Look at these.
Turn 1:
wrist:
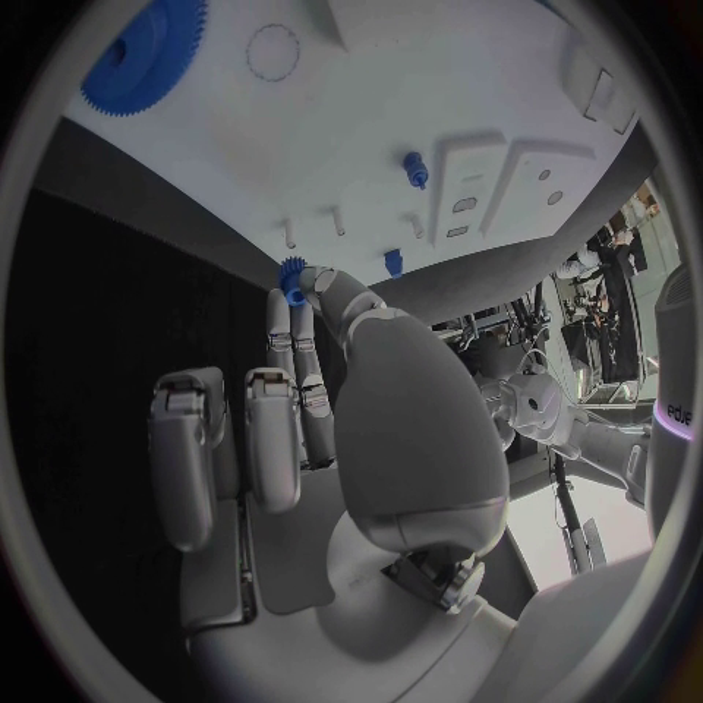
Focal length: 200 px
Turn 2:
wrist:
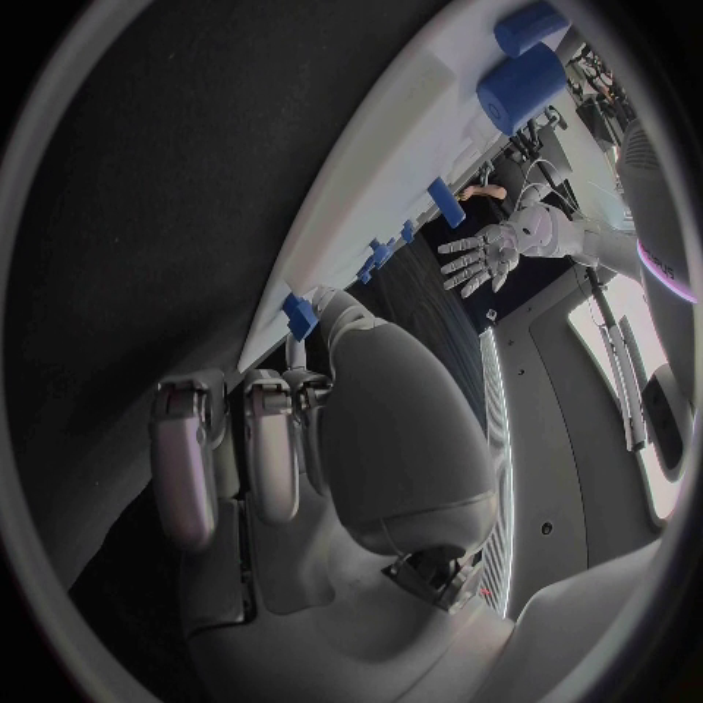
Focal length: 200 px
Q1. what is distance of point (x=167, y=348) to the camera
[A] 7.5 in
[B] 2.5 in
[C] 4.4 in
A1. B

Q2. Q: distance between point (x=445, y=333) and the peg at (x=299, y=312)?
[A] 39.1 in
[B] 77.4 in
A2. B

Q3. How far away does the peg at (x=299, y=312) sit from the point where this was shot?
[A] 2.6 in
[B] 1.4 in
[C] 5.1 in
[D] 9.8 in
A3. C

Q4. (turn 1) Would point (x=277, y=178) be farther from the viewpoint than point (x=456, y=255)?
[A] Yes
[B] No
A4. B

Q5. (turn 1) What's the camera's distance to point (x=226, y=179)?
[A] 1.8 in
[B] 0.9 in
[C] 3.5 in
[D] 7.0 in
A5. C

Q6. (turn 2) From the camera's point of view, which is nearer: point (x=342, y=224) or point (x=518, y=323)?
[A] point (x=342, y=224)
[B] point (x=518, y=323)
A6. A

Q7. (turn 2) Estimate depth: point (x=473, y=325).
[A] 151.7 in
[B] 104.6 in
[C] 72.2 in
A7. B

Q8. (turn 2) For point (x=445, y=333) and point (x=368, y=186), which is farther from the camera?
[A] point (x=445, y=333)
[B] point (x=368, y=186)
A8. A

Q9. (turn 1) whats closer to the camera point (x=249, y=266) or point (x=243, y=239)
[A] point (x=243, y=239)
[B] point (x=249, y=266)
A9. A

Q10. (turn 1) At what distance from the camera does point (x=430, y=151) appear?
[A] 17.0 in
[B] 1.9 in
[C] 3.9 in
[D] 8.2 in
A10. C

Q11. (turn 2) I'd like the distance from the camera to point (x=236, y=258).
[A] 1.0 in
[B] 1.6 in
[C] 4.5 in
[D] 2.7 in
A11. D

